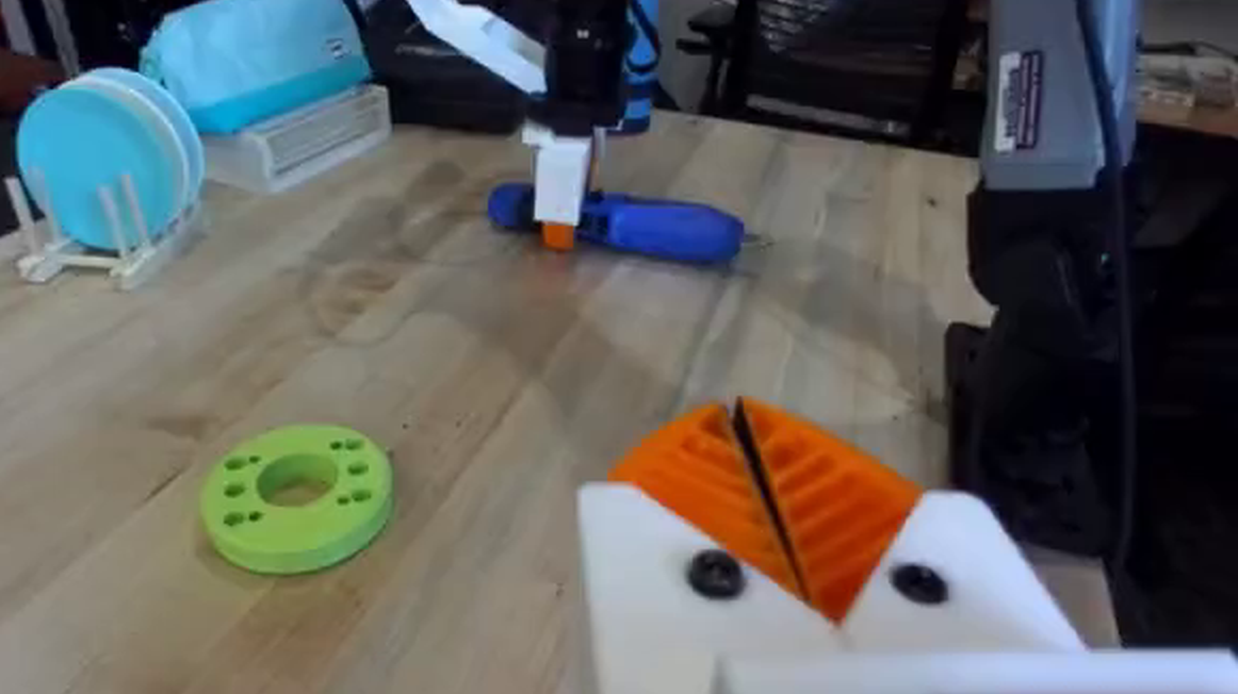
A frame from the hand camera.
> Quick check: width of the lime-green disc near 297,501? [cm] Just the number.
8.9
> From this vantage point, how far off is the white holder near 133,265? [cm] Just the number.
56.1
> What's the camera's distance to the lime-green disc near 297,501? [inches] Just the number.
15.5
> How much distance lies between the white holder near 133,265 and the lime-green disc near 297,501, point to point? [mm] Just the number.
281
